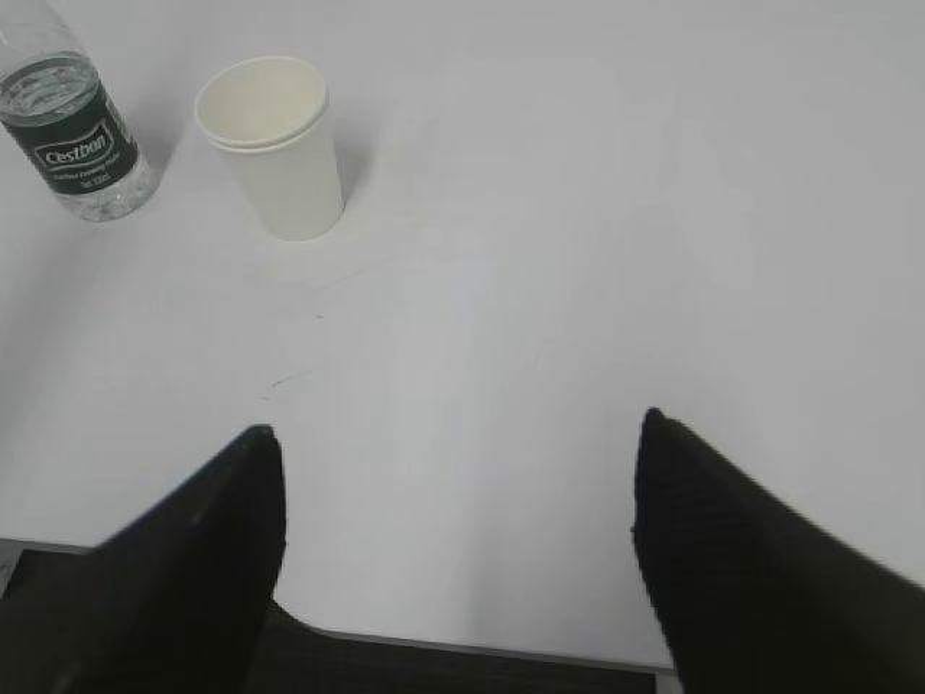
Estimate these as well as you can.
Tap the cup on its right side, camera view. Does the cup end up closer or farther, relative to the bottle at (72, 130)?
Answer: closer
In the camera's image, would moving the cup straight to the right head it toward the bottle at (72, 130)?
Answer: no
